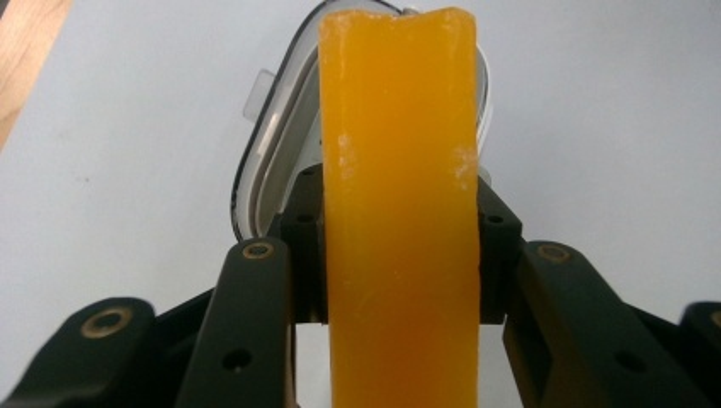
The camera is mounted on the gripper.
Question: What depth does the camera see the spot at (694, 390) at?
Answer: ~1.8 in

Question: Judge whether the spot at (337, 204) lies more than 1.9 in away from the camera.
Answer: yes

Question: I'd like the distance from the camera to the spot at (441, 328).
Answer: ~3.0 in

Question: What's the distance from my viewpoint to the spot at (526, 179)?
Answer: ~7.7 in

Question: What is the depth value of the spot at (167, 186)?
Answer: ~8.1 in

Question: Depth estimate for the spot at (72, 274), please.
Answer: ~7.9 in

Question: The spot at (337, 204) and the spot at (441, 328): distance?
Answer: ~1.3 in

